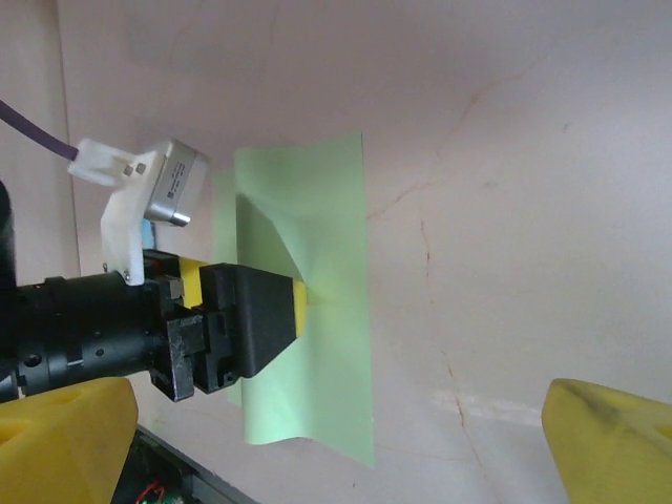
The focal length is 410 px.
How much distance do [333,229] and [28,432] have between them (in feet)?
0.638

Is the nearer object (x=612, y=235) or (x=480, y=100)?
(x=612, y=235)

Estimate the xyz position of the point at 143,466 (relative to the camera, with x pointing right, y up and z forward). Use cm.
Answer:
(-21.5, -24.2, 46.0)

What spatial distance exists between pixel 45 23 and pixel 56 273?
43.5 centimetres

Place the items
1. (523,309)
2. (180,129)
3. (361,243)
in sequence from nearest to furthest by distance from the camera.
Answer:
(523,309) < (361,243) < (180,129)

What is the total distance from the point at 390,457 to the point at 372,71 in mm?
213

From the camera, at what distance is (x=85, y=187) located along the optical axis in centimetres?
62.7

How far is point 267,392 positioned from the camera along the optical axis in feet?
0.985

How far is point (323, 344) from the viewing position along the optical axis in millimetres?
264

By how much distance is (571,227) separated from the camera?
0.158 m

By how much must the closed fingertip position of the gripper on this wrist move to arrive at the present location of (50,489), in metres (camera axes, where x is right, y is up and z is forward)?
(-0.049, -0.007, -0.025)

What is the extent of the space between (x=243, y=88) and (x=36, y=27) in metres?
0.652

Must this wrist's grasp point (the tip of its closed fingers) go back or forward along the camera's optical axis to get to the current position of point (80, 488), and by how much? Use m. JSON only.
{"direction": "back", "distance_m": 0.017}

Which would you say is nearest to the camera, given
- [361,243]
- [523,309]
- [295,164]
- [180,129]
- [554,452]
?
[554,452]

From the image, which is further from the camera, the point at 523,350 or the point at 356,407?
the point at 356,407

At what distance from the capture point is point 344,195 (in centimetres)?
24.2

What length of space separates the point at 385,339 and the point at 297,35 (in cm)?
19.6

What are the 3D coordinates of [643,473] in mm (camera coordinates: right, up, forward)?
(50, -35, 66)

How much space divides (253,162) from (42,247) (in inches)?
22.80

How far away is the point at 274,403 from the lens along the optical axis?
29.6cm

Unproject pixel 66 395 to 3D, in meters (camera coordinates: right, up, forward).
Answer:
(-0.054, -0.029, 0.082)

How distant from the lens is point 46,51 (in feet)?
2.332

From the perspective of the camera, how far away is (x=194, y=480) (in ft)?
1.375

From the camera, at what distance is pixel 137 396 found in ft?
1.712

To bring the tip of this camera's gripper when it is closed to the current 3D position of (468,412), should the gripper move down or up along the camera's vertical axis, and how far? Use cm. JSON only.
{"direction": "down", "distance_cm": 4.2}

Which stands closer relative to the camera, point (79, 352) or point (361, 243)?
point (79, 352)

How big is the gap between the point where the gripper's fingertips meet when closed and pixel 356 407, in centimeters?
16.4
